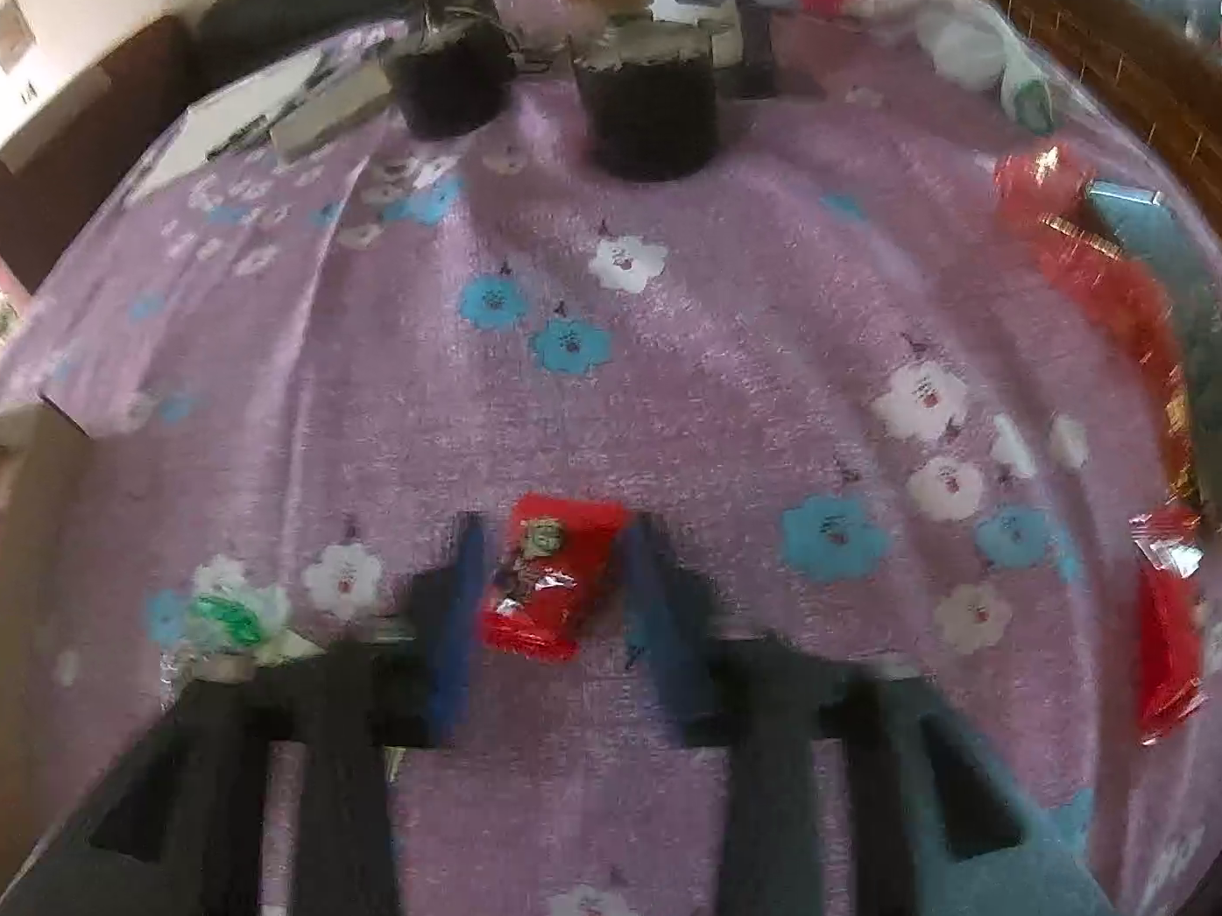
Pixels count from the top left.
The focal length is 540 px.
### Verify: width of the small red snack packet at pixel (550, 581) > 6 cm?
no

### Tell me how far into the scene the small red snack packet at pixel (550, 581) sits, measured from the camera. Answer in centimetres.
Roughly 12 cm.

